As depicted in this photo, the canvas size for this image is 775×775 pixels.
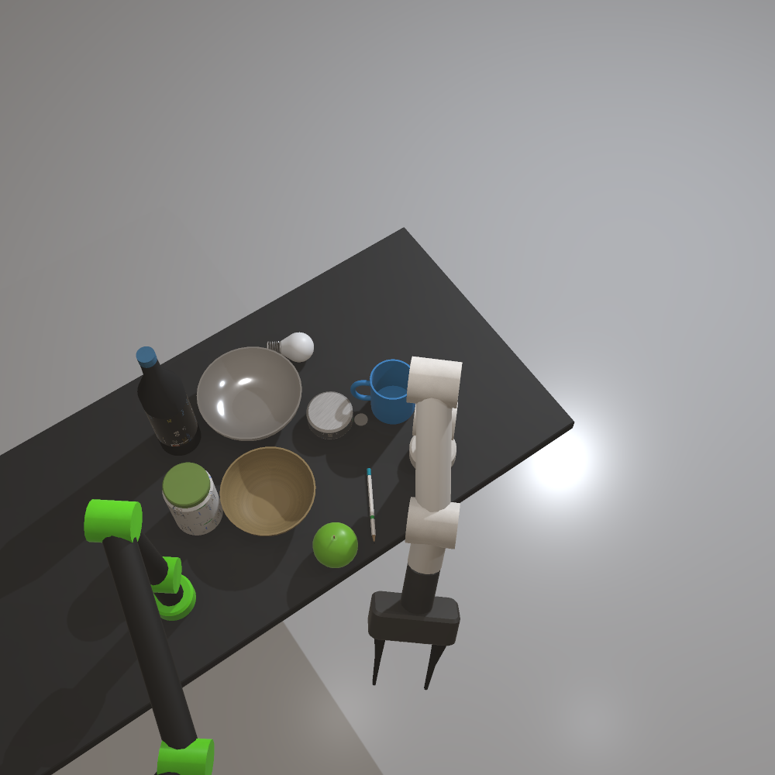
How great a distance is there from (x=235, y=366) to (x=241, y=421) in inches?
4.30

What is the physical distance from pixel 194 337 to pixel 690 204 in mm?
1498

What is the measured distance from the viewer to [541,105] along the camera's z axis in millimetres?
3219

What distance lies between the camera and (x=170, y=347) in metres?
2.806

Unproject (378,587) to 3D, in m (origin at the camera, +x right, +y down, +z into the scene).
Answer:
(-0.022, 0.483, 2.481)

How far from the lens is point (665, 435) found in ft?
8.757

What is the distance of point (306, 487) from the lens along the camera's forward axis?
180.4 centimetres

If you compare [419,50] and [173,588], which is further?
[419,50]

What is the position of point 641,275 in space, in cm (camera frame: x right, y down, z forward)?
(72.1, -31.8, 291.0)

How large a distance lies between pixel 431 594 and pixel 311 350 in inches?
24.49

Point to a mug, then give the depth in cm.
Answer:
(388,386), 192.6 cm

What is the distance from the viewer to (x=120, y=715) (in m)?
1.646

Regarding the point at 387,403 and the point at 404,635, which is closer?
the point at 404,635

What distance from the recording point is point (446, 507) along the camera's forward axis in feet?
4.653

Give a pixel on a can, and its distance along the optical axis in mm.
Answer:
[329,415], 1863 mm

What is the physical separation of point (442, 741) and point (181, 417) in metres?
1.045

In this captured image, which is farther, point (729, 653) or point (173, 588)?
point (729, 653)

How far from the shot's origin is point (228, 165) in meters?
3.112

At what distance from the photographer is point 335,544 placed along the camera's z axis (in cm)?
170.8
